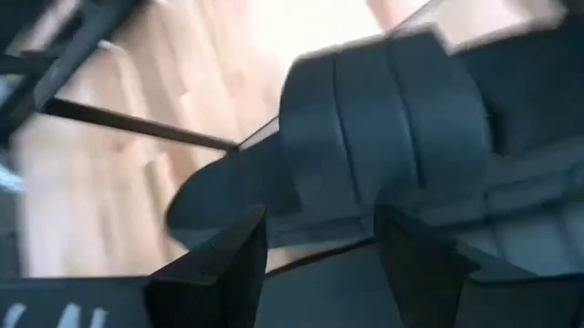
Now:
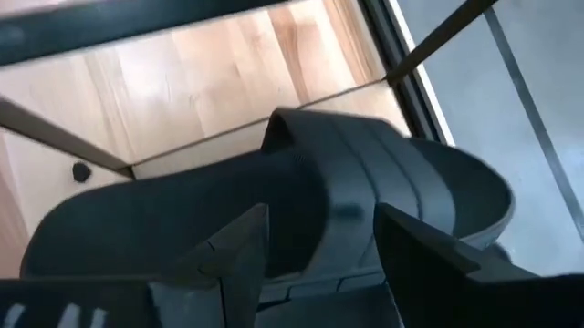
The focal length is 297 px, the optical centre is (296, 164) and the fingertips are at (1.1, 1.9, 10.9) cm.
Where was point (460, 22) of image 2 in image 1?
out of view
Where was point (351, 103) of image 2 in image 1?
[436, 9]
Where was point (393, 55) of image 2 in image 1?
out of view
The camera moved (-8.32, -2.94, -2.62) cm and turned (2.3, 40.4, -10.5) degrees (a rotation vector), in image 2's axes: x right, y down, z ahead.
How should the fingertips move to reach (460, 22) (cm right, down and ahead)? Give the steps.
Match in image 1: out of view, so can't triangulate
Depth ≈ 17.2 cm
Right of the camera ≈ 9.6 cm
Down from the camera ≈ -8.4 cm
From the fingertips = (right, down, depth) - fingertips = (9.6, -8.4, 17.2) - (1.1, 1.9, 10.9) = (8.5, -10.3, 6.3) cm
Between the fingers? no
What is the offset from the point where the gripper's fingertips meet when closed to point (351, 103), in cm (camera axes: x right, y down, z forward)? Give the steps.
Match in image 1: (436, 9)
Lens distortion: small
Without the rotation = (436, 9) rotated by (-2.3, -40.4, 10.5) degrees = (239, 43)
Shift in x = 239 - 351 = -112 px
Pixels from centre = 239 - 296 = -57 px
Depth = (focal length * move right - pixels from centre * move ahead) / shift = (297 * (-8.32) - (-57) * (-2.62)) / (-112) = (-2471.04 - 149.34) / (-112) = -2620.38 / (-112) = 23.4 cm
Right of the camera = (x - centre x) * depth / focal length = (351 - 296) * 23.4 / 297 = 4.3 cm
Down from the camera = (y - centre y) * depth / focal length = (103 - 164) * 23.4 / 297 = -4.8 cm
From the fingertips = (right, down, depth) - fingertips = (4.3, -4.8, 23.4) - (1.1, 1.9, 10.9) = (3.2, -6.7, 12.5) cm
Between the fingers? no
